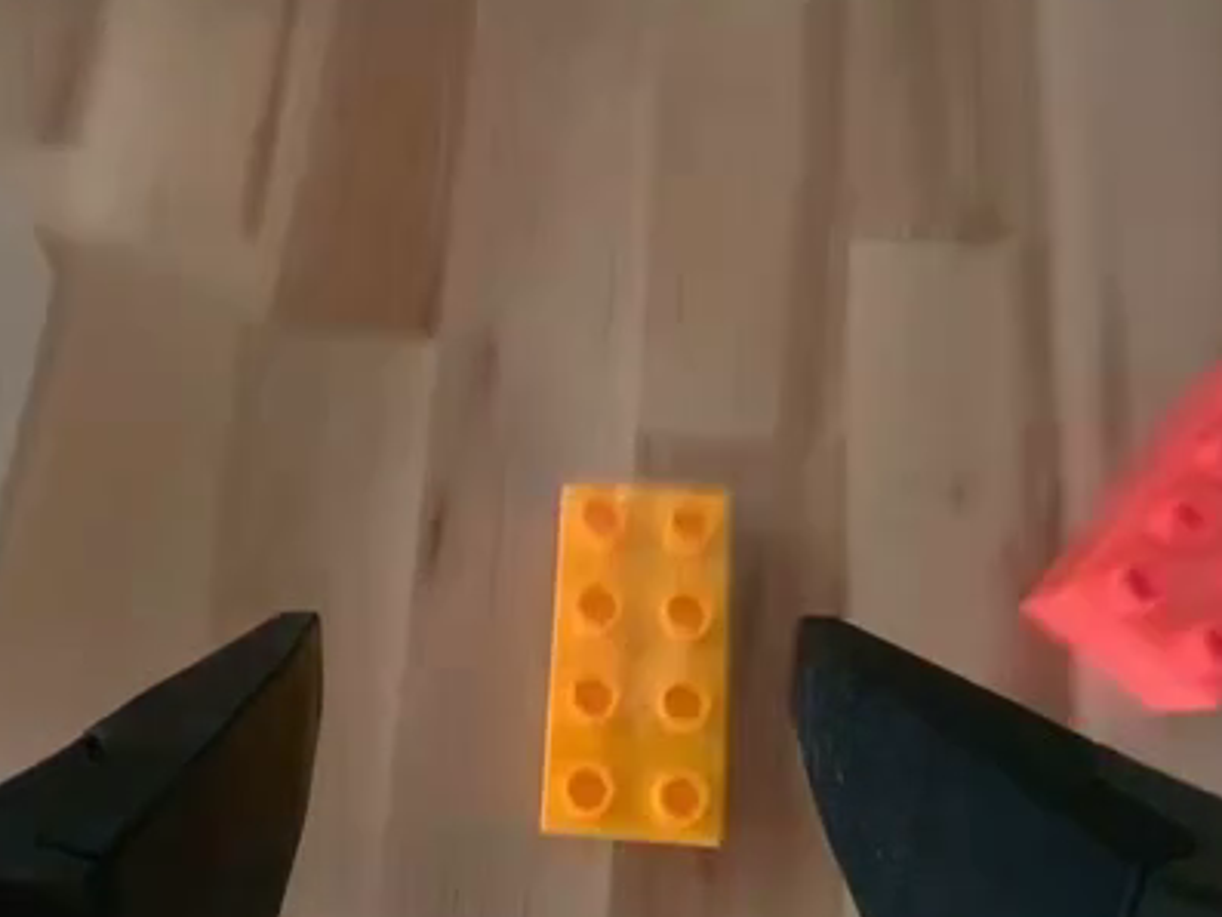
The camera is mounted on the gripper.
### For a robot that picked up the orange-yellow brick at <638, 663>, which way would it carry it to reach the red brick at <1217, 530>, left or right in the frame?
right

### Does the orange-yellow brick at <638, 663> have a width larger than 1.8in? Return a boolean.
false

